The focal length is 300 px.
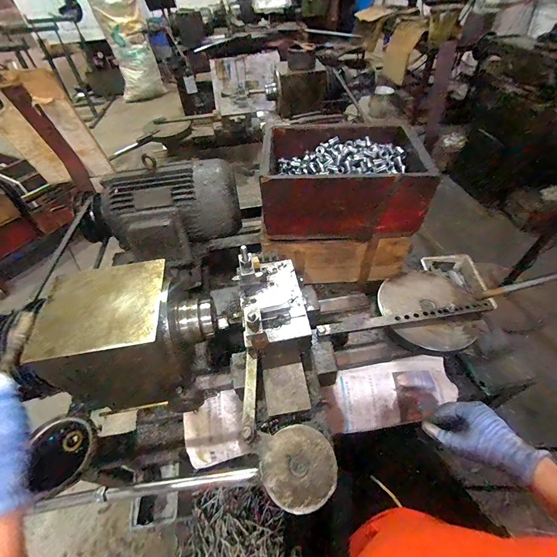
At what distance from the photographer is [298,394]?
47.4 cm

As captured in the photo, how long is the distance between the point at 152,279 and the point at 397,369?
50.1 centimetres

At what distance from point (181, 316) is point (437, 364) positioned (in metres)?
0.53

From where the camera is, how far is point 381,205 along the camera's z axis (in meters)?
0.62

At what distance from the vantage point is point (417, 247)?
0.92m

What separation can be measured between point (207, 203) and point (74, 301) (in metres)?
0.35

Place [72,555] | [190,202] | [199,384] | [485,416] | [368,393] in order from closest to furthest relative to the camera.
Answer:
[485,416] < [199,384] < [368,393] < [190,202] < [72,555]

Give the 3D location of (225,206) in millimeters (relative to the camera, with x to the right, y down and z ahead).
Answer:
(-124, -169, 700)

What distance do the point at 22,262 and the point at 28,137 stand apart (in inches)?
55.82

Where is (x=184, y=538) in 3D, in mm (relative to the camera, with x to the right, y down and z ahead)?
(-315, 868, 998)

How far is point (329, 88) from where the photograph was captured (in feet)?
3.75

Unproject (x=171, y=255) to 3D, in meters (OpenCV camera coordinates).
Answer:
(-0.248, -0.053, 0.693)

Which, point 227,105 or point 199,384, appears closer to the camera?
point 199,384

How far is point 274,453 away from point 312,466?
0.06 metres

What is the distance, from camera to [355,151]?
0.69 meters

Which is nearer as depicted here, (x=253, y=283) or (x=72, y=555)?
(x=253, y=283)

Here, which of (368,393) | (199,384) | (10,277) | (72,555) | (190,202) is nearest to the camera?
(199,384)

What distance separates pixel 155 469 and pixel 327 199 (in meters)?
0.65

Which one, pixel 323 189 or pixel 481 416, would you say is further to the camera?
pixel 323 189

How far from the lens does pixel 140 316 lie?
42.1 centimetres

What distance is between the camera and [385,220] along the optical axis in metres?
0.65

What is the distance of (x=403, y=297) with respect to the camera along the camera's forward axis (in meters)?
0.61

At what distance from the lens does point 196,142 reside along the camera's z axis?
4.320 feet
